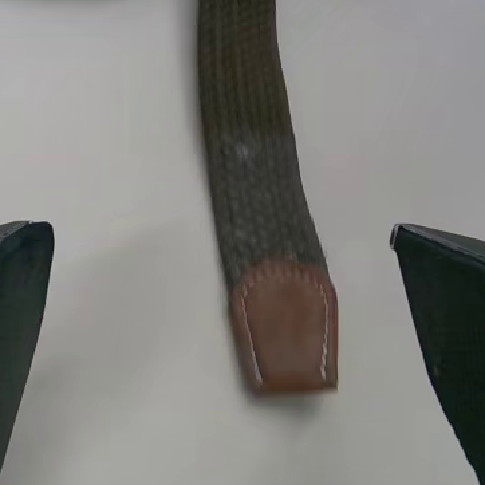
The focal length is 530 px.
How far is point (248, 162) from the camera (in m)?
0.177
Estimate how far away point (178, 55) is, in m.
0.202
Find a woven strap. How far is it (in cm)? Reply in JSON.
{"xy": [283, 295], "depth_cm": 15.8}
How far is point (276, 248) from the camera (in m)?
0.165
